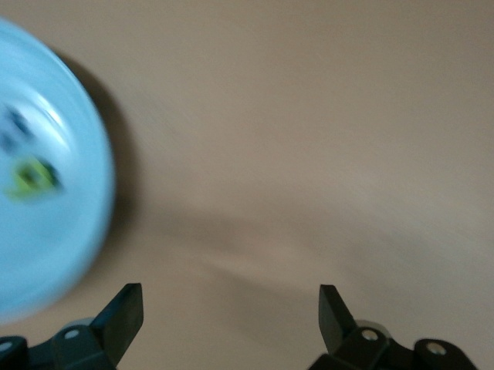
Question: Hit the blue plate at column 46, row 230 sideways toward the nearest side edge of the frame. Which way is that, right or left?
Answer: Left.

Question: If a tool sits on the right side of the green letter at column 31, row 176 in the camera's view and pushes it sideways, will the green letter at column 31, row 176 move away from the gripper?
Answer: Yes.

